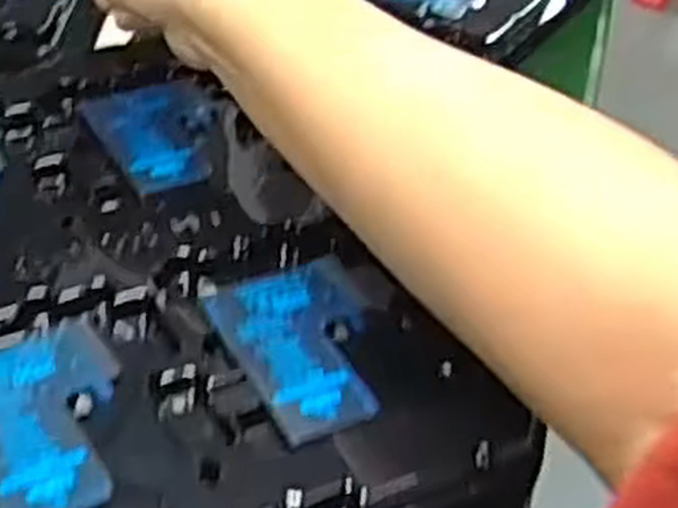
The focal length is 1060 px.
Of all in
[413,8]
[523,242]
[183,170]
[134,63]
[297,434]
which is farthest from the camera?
[413,8]

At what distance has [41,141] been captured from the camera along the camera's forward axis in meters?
0.462

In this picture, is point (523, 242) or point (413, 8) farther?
point (413, 8)

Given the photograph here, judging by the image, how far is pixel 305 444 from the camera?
0.356m

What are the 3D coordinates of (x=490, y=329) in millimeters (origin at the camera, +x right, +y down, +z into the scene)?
(47, 24, 338)

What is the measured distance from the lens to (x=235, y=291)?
0.406m

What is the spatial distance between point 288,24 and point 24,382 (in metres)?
0.154

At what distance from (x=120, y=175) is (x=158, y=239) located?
0.050 m

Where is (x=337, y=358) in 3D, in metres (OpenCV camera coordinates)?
(-0.001, 0.038, 0.386)

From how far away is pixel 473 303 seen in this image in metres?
0.338

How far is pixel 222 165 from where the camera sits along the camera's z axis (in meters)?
0.465

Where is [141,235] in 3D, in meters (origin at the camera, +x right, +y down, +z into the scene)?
(-0.078, -0.007, 0.414)

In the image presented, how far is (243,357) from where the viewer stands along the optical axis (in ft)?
1.246

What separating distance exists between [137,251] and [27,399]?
3.12 inches

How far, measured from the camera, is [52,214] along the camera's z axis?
1.396 ft

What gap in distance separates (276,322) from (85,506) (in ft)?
0.342

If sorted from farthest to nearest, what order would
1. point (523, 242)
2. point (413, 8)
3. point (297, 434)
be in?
point (413, 8) > point (297, 434) > point (523, 242)

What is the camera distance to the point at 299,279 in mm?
416

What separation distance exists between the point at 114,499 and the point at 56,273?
10.0cm

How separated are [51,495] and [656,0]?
2.514 meters

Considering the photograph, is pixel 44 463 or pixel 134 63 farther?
pixel 134 63

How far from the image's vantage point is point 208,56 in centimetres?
41.1
